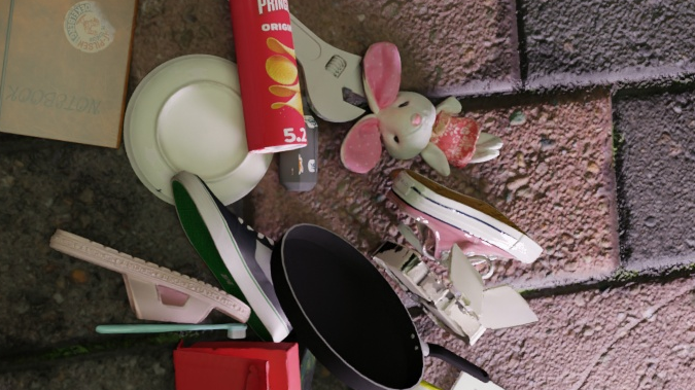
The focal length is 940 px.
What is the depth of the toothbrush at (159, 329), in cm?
111.6
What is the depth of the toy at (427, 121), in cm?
112.9
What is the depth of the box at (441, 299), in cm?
109.3
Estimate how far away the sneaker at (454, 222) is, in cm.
113.5
